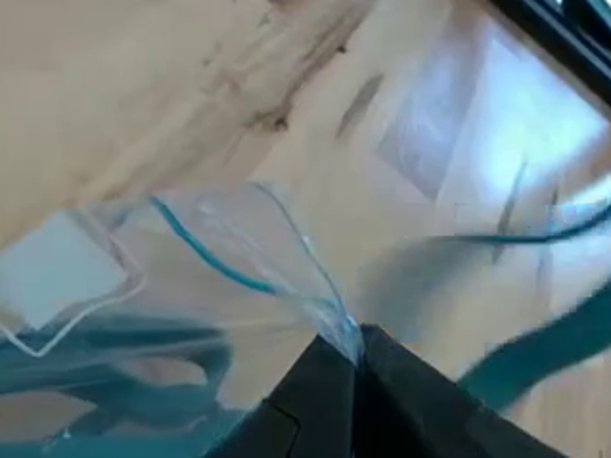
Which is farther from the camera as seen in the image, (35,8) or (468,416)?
(35,8)

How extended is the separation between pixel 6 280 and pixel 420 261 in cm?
19.7

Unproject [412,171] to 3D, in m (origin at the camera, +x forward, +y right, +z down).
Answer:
(0.358, 0.061, -0.032)

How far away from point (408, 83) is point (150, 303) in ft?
0.89

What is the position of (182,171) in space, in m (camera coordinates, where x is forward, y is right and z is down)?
(0.257, -0.051, -0.024)

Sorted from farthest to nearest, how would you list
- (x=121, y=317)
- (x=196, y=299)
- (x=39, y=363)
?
(x=196, y=299)
(x=121, y=317)
(x=39, y=363)

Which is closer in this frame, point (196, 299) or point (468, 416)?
point (468, 416)

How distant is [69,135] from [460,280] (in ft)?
0.66

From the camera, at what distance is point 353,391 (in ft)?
0.26

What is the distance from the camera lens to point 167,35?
30.5 cm

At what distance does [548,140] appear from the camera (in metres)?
0.50

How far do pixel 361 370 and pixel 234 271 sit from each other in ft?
0.52

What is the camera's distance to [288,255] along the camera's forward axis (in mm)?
262

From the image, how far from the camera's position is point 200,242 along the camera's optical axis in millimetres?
239

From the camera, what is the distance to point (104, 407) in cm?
18.0

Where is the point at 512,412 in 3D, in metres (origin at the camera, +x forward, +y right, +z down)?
(0.285, 0.094, 0.084)

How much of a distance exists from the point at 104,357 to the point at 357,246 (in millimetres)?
139

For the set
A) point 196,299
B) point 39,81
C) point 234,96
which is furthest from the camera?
point 234,96

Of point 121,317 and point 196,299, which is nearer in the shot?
point 121,317

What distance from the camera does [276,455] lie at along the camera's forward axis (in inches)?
2.41

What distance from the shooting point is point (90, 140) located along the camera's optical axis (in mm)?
239

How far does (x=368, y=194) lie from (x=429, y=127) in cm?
10.4

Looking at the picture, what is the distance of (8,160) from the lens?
213 millimetres
